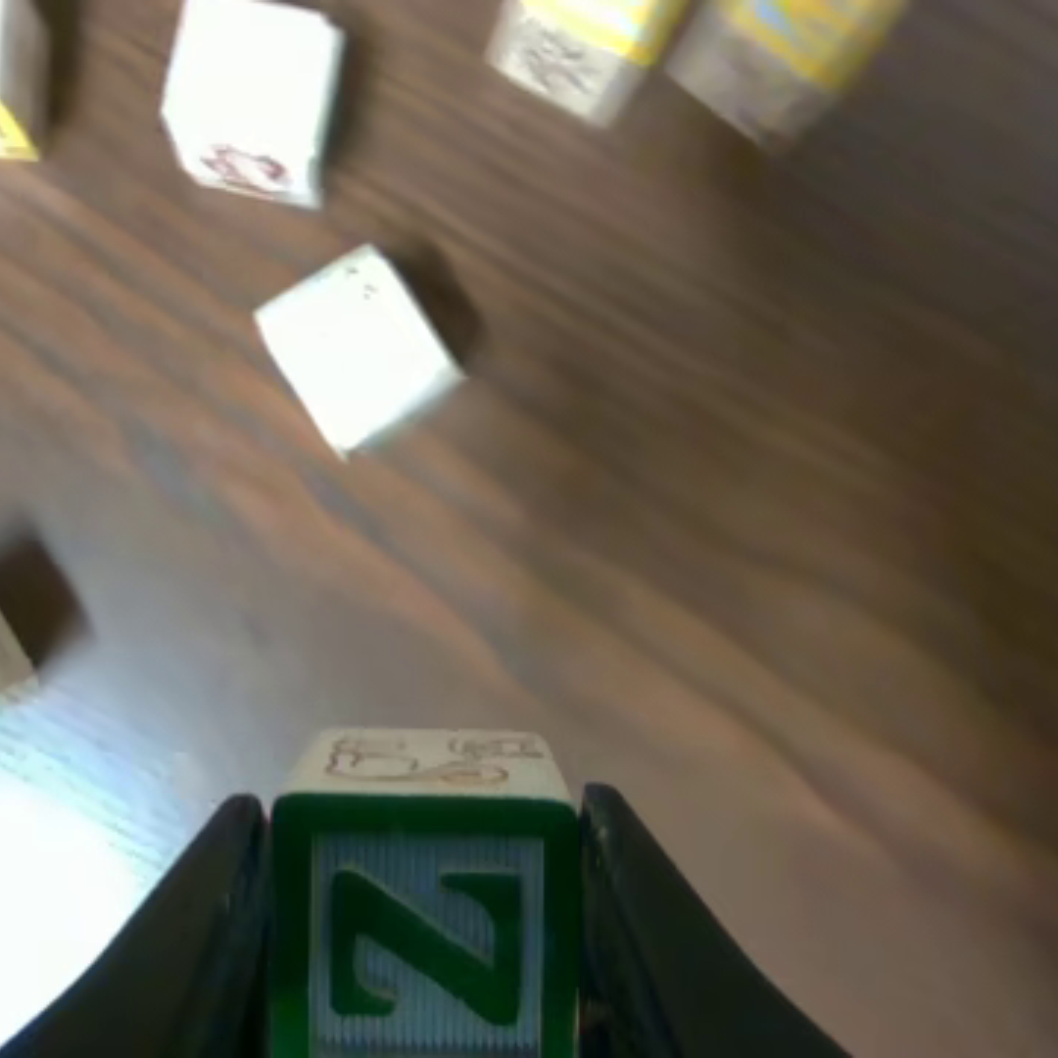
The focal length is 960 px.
Prompt: Determine whether the white cube located at column 360, row 348 is narrower than 8 cm. True or false?
Response: true

Prompt: Report the depth value at the table located at column 1003, row 589. (Unit: centimetres) A rough figure will do.
Response: around 24 cm

